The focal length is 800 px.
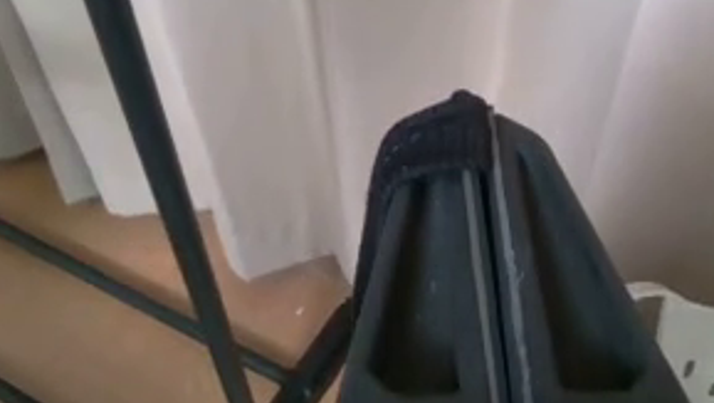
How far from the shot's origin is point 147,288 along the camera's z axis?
100.0 centimetres

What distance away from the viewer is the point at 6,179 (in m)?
1.13

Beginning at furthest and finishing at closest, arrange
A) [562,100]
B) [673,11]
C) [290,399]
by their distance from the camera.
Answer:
[290,399] → [562,100] → [673,11]

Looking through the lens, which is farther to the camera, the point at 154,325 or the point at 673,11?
the point at 154,325

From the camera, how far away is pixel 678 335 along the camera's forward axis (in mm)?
539

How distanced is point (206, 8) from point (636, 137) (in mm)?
380

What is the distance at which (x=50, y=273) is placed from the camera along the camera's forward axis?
102.4 cm

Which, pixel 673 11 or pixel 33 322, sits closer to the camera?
pixel 673 11

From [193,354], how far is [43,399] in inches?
6.61

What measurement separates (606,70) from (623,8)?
4.8 cm

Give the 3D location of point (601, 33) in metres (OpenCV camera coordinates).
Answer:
(0.149, -0.102, 0.473)

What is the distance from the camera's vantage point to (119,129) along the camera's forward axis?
3.021ft

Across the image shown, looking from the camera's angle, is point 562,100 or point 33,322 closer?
point 562,100

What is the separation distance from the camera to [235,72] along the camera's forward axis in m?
0.74

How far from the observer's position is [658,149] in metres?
0.52

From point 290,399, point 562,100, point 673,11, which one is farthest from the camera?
point 290,399

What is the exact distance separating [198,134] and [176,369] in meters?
0.30

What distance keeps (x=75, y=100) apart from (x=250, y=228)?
235 millimetres

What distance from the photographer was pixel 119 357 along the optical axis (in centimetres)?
94.2

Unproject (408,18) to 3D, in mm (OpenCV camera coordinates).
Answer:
(38, -135, 583)

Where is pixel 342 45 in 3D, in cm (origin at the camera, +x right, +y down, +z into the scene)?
(-1.1, -11.6, 59.3)

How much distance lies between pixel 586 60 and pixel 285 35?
31.8cm

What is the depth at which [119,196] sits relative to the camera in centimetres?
101.2
